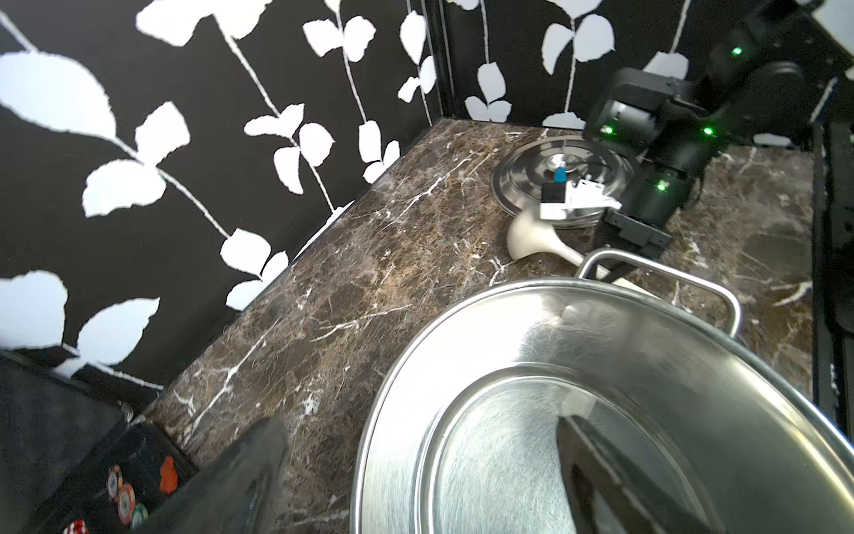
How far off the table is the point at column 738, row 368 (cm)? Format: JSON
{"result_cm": 15.9}
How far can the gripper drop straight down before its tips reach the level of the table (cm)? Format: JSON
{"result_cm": 27.6}
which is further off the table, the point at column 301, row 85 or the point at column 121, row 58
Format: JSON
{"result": "point at column 121, row 58"}
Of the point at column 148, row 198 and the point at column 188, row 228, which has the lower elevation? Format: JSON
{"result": "point at column 188, row 228"}
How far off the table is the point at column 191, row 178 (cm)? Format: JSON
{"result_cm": 20.7}
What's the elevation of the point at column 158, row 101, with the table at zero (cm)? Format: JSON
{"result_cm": 30.4}
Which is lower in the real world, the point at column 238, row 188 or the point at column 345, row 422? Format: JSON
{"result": "point at column 345, row 422"}
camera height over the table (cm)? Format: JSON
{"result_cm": 37.7}
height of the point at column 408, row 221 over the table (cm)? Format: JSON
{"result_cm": 0.0}
